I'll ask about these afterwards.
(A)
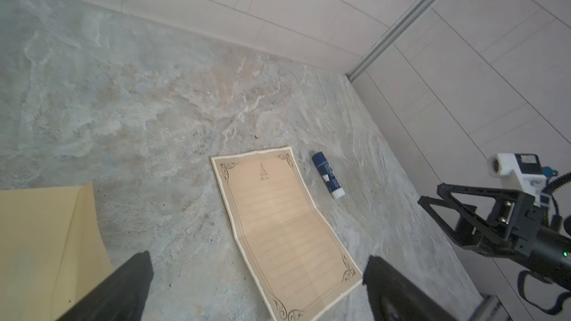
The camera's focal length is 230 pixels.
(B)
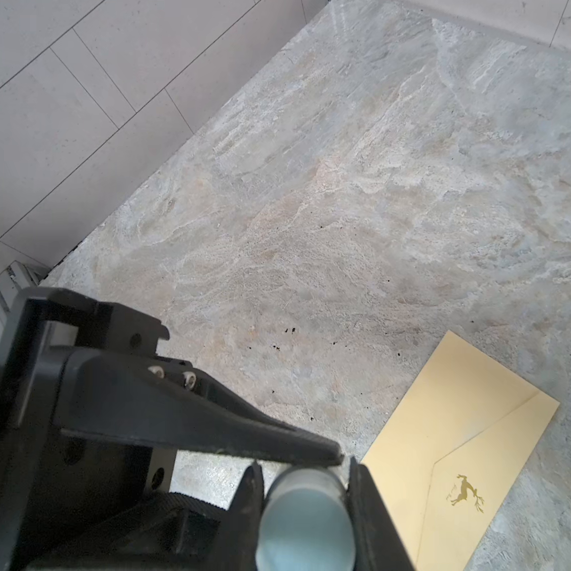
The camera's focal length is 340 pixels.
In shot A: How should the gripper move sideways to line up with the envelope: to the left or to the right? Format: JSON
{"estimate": "left"}
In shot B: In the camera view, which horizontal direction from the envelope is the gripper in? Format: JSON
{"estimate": "left"}
